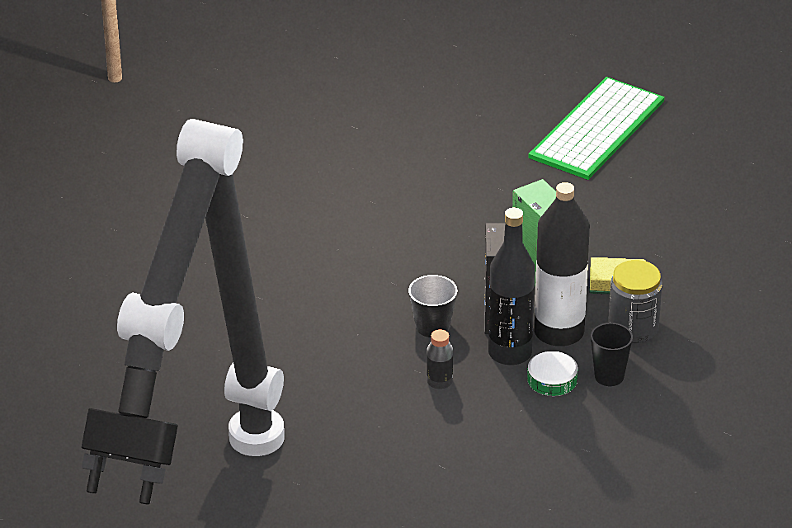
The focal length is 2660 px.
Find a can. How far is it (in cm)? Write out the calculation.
Position in the image: (552, 374)
Edges: (527, 374), (577, 374)
Size in pixels = 577 - 527 = 50 px
Actual size ≈ 8.4 cm
Depth = focal length · actual size / size in pixels = 2660 · 8.4 / 50 = 446.9 cm
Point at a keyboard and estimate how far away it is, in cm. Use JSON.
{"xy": [596, 128], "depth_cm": 509.6}
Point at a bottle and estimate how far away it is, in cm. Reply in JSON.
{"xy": [440, 360], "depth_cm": 449.7}
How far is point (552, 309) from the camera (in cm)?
457.5
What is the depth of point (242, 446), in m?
4.397
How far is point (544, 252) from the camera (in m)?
4.510
